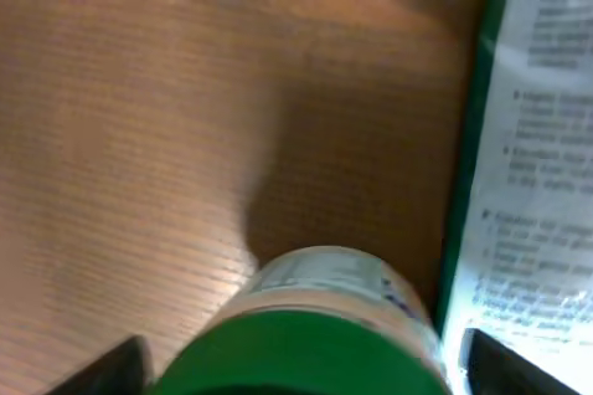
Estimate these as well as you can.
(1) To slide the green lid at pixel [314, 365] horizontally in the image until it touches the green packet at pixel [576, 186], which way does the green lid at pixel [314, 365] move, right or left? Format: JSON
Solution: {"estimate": "right"}
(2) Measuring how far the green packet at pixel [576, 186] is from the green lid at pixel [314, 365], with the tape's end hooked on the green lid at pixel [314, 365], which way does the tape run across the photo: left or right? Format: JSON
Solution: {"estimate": "right"}
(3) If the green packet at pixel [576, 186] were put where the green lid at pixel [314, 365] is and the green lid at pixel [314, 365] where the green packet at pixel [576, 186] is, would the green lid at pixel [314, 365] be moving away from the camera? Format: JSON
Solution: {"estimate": "yes"}
